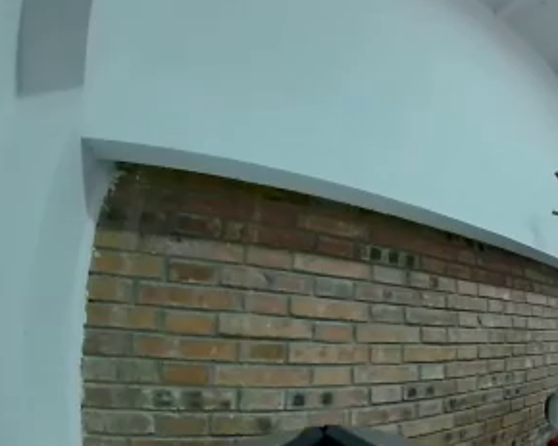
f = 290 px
What's the camera's distance to the surface at (168,250)? Reply in plain English. -> Close to 25.9 inches.
From the camera, how far is the surface at (366,272)? Reply in plain English. -> Looks like 31.0 inches.
Estimate how far the surface at (380,245) lies from the surface at (218,231) in the physical scene. Reply in plain English. -> The distance is about 18.2 inches.
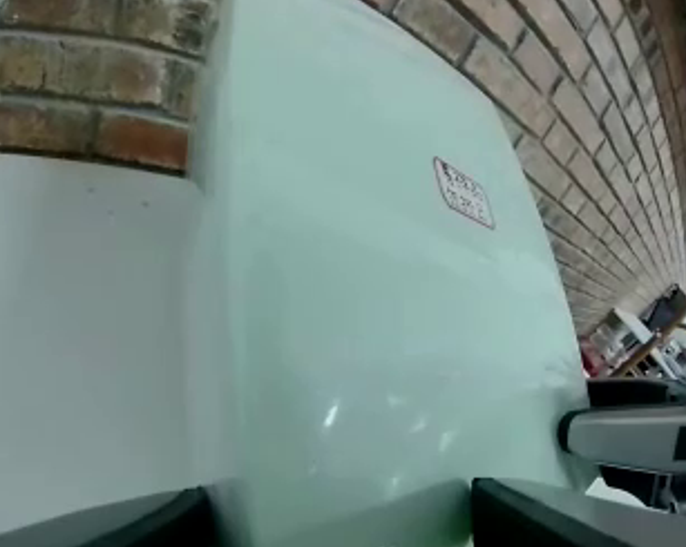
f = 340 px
What's the camera's distance to the surface at (126,141)? Reply in plain English. -> Close to 11.6 inches.
From the camera, how far is the surface at (602,277)? Reply in plain English. -> Looks like 43.6 inches.
Estimate how far the surface at (570,514) lies from the surface at (334,474) in the physical scene. Reply in plain English. -> The distance is about 2.8 inches.
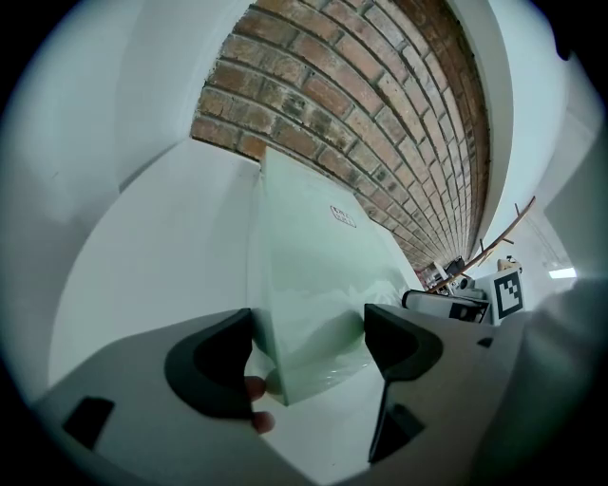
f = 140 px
What's the camera's distance to the surface at (350,263)? Reply in plain English. -> Close to 5.1 inches.
From the camera, how far is the surface at (392,252)? Reply in plain English. -> Looks like 18.5 inches.
Estimate how far the surface at (349,274) lies from the surface at (392,252) in the physical scene. Reply in plain English. -> The distance is about 17.6 inches.
